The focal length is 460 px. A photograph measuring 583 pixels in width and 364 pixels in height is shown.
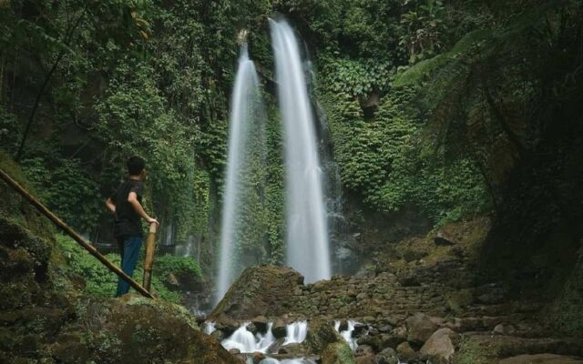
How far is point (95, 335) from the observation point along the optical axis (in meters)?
3.20

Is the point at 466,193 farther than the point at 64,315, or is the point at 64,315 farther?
the point at 466,193

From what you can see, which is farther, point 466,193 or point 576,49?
point 466,193

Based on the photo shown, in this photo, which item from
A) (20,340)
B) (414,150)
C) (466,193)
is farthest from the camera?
(466,193)

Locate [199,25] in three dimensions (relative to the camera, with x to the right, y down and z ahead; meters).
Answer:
(-2.94, -4.96, 14.51)

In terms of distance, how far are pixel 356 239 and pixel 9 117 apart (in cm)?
1141

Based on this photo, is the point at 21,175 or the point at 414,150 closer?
the point at 21,175

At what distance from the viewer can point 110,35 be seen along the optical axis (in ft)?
16.8

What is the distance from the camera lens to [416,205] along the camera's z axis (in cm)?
1636

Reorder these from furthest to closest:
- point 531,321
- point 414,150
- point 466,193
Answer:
point 466,193 → point 414,150 → point 531,321

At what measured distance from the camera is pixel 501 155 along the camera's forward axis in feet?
32.1

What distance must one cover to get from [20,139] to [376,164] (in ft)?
38.9

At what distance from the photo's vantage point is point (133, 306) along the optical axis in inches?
135

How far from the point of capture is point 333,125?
18.6 m

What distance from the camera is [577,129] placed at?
25.5 ft

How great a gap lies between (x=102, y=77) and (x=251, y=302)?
704cm

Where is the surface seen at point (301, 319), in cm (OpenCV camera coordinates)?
(19, 273, 905)

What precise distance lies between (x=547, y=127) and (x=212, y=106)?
33.8 feet

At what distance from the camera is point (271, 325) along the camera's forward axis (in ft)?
28.2

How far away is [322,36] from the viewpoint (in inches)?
803

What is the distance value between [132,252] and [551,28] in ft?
24.4

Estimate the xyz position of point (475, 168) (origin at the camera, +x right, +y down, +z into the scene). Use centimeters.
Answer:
(479, -34, 1191)

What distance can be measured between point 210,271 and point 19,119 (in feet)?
21.0
